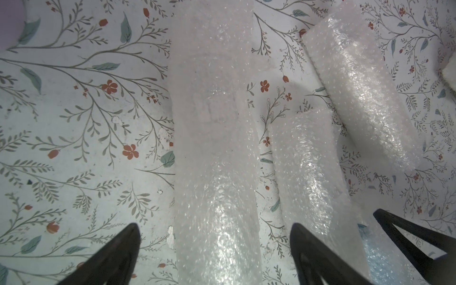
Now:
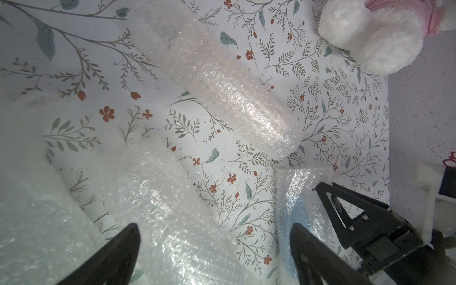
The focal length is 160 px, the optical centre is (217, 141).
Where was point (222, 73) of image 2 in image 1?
[378, 81]
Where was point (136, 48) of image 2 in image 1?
[299, 42]
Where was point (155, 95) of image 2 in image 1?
[298, 84]
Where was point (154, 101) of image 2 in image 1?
[296, 88]
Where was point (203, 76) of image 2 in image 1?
[357, 79]
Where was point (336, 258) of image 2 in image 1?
on the gripper
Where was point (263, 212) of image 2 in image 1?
hidden
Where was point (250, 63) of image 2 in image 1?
hidden
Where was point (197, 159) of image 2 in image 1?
hidden
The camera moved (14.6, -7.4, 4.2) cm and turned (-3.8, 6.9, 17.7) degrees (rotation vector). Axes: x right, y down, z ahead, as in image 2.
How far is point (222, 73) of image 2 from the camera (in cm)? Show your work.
Match in image 1: (378, 81)
Lens distortion: small
Without the rotation = (378, 81) rotated by (3.8, -6.9, -17.7) degrees = (324, 34)
Disparity in x = 324 - 222 = 102 px
Pixels from centre = 324 - 217 = 107 px
Depth = (focal length · move right - pixels from centre · move ahead) / disparity = (160 · 14.6 - 107 · 4.2) / 102 = (2336 - 449.4) / 102 = 1886.6 / 102 = 18.5 cm
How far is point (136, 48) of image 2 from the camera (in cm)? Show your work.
Match in image 1: (299, 42)
Lens distortion: small, but non-square pixels can throw off triangulation
Depth by eye ≈ 19.7 cm
